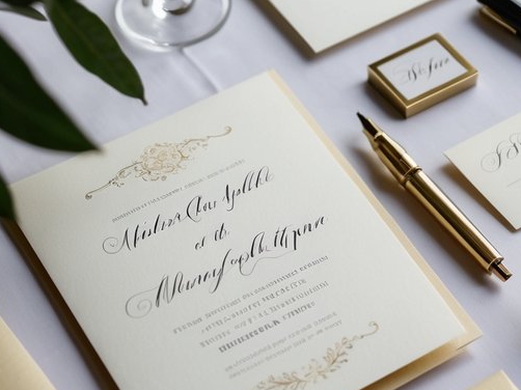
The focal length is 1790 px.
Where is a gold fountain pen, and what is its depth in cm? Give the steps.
Position in the image: (434, 199)
Opposite edges: (358, 115), (509, 278)
Apparent size = √((509 − 358)² + (278 − 115)²) = 222 px
Real size ≈ 9.8 cm
Distance = focal length × real size / apparent size = 1790 × 9.8 / 222 = 79.0 cm
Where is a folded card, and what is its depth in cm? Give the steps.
Position in the image: (234, 281)
Opposite edges: (51, 167), (400, 383)
Apparent size = √((400 − 51)² + (383 − 167)²) = 410 px
Real size ≈ 17.5 cm
Distance = focal length × real size / apparent size = 1790 × 17.5 / 410 = 76.4 cm
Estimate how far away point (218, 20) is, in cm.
87.5
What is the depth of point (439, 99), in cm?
83.4
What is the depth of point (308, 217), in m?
0.789
